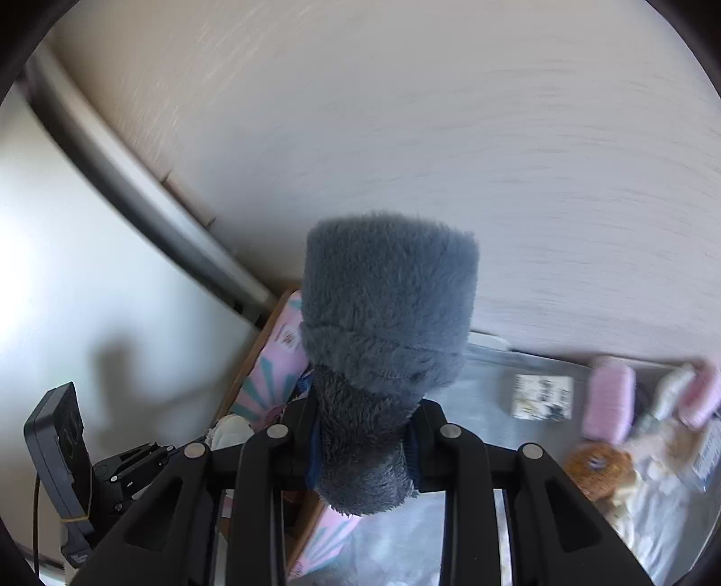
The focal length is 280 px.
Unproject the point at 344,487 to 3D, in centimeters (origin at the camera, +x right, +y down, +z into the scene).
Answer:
(-0.6, 6.7, 8.4)

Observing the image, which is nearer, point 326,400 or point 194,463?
point 194,463

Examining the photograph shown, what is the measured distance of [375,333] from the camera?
76 millimetres

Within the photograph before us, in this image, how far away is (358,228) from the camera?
0.077 m

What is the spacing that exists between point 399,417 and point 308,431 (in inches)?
1.09

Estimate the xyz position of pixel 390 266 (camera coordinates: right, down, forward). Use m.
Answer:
(0.008, -0.010, 0.073)

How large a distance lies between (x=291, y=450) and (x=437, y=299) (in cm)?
5.9

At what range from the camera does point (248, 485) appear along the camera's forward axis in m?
0.051

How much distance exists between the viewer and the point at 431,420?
0.080 metres

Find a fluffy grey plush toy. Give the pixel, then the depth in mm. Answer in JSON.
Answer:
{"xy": [387, 325], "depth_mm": 75}

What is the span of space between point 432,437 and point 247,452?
0.053m

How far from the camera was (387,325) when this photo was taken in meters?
0.075

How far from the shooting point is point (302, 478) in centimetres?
6.1

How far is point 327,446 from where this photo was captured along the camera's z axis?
0.085 meters

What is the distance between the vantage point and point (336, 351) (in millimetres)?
79

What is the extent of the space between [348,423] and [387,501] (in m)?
0.039
